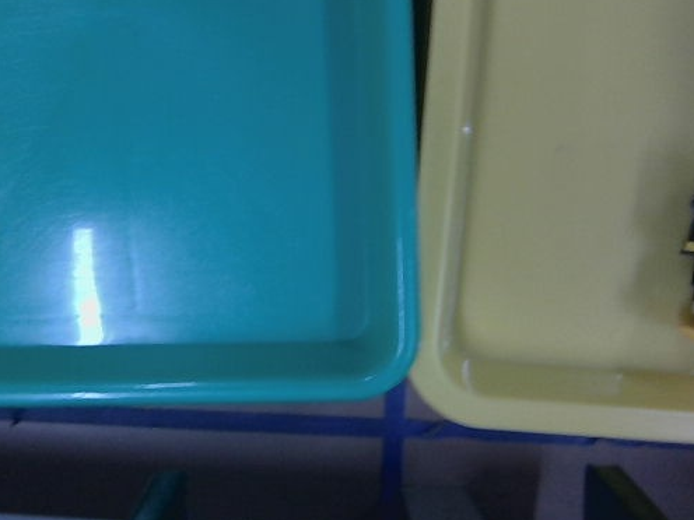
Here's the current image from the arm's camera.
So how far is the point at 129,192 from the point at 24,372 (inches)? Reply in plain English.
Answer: roughly 3.6 inches
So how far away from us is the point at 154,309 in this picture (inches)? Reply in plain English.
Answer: It's 11.6 inches away.
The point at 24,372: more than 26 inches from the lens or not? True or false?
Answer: false
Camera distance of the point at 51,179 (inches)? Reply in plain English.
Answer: About 11.3 inches from the camera.
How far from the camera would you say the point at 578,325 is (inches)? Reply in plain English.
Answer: Maybe 11.9 inches.
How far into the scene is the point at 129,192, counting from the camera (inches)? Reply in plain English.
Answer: I'd estimate 11.3 inches.
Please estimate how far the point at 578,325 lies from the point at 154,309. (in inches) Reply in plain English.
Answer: Estimated: 7.7 inches.
